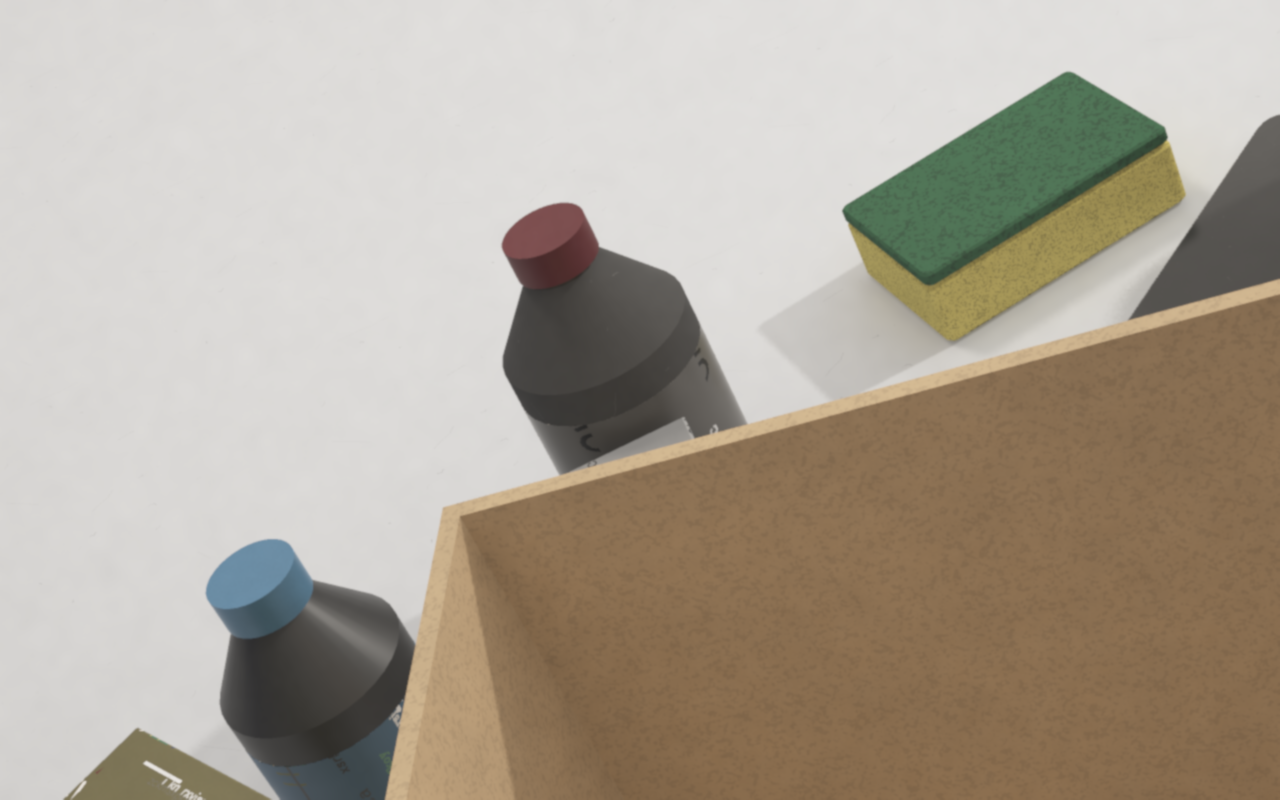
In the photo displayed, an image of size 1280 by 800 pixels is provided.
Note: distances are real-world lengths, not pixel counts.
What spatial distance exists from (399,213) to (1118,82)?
1.162 feet

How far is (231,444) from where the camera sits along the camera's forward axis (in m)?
1.060

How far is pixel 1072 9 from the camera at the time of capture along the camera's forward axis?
1067mm

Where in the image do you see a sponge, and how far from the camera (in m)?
(1014,203), 0.907 m

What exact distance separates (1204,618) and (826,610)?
3.47 inches

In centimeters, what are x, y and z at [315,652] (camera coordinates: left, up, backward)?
(9.9, -7.7, -73.6)

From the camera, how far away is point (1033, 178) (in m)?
0.915

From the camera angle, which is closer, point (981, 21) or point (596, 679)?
point (596, 679)

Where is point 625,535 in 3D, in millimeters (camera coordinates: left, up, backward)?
(3, -31, -561)

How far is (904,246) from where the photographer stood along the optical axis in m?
0.914

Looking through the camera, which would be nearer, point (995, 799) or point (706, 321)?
point (995, 799)

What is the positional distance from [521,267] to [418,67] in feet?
1.652

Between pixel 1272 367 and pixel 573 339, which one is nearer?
pixel 1272 367

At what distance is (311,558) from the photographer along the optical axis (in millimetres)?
969

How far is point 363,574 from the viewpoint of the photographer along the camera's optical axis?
94.7cm

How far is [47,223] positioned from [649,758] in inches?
31.39

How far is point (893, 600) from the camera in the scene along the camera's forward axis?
56.8cm

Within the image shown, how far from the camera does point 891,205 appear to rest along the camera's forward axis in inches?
36.96
